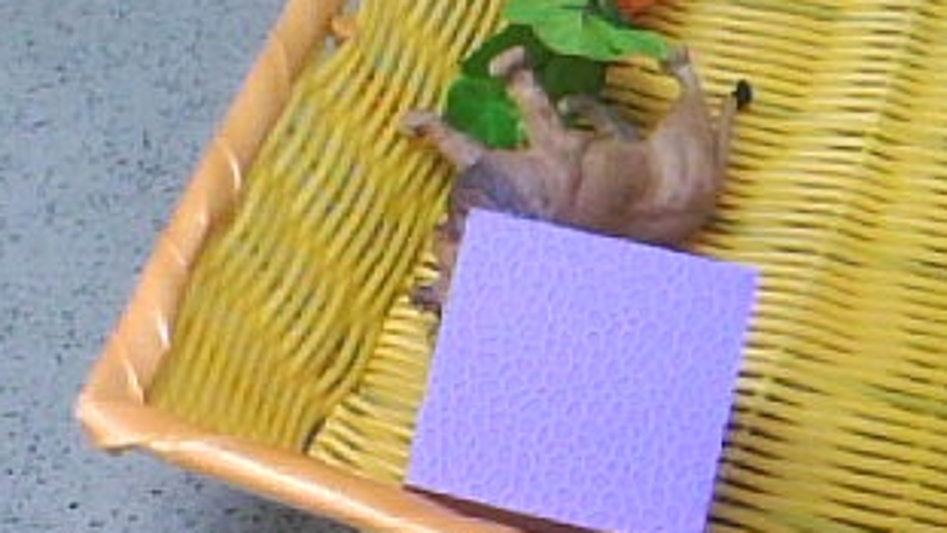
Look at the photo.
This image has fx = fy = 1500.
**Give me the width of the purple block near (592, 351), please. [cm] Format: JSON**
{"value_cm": 5.9}

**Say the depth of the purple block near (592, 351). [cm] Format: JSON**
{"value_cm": 30.2}

